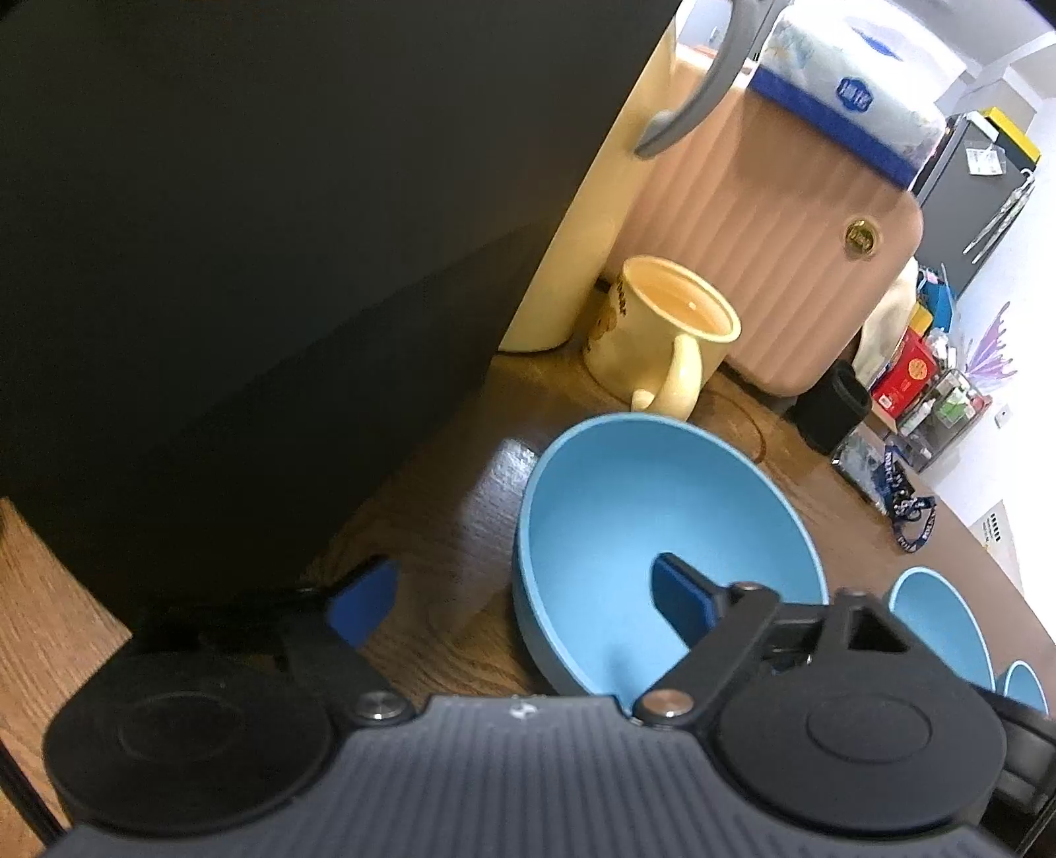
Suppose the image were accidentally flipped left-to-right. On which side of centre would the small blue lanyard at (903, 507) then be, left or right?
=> left
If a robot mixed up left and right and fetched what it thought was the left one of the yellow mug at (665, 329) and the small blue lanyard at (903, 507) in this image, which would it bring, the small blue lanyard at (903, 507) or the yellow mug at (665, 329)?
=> the small blue lanyard
